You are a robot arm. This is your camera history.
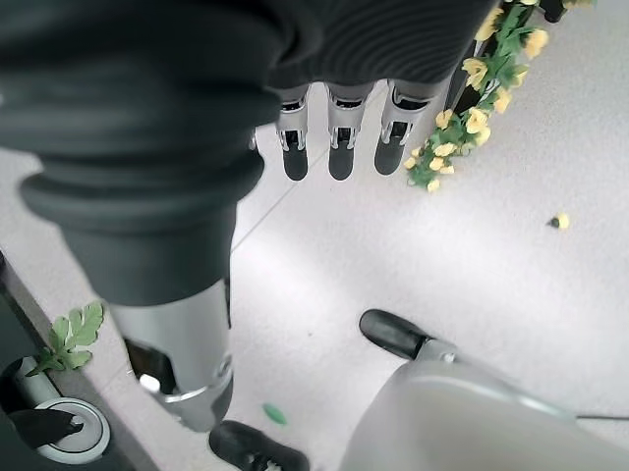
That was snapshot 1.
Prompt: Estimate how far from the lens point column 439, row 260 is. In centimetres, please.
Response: About 58.5 cm.

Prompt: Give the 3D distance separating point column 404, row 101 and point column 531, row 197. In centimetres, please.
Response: About 59.0 cm.

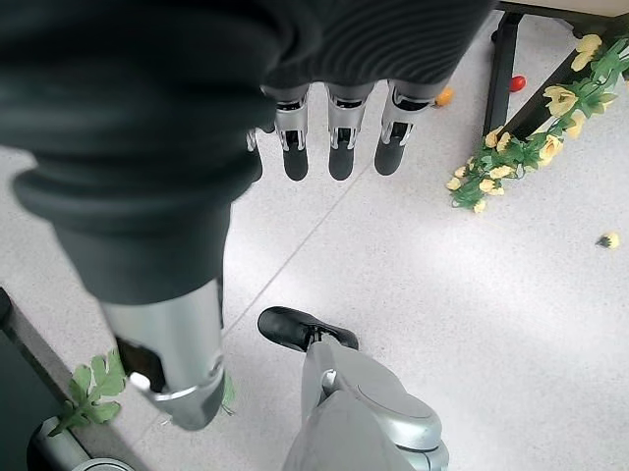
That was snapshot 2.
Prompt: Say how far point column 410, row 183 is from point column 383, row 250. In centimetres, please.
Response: About 14.9 cm.

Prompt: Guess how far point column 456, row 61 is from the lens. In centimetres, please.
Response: About 10.3 cm.

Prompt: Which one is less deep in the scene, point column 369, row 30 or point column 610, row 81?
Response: Point column 369, row 30.

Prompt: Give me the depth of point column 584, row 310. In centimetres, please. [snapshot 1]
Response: About 53.1 cm.

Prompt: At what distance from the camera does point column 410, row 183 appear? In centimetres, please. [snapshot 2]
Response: About 61.9 cm.

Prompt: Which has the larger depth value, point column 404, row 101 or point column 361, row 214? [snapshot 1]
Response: Point column 361, row 214.

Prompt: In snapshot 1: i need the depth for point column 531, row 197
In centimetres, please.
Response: About 57.6 cm.

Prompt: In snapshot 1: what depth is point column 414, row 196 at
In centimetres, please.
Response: About 61.3 cm.

